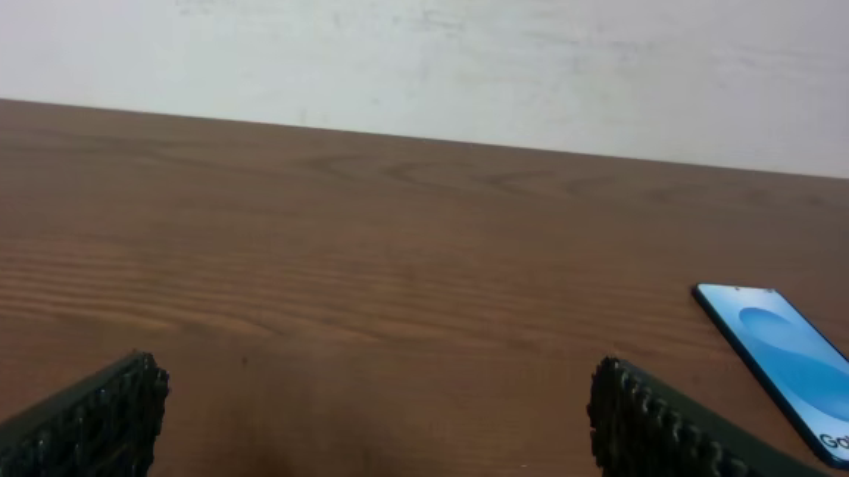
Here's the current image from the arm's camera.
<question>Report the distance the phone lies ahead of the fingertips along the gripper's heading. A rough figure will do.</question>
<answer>about 18 cm</answer>
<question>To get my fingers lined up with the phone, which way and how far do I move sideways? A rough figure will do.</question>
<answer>right 29 cm</answer>
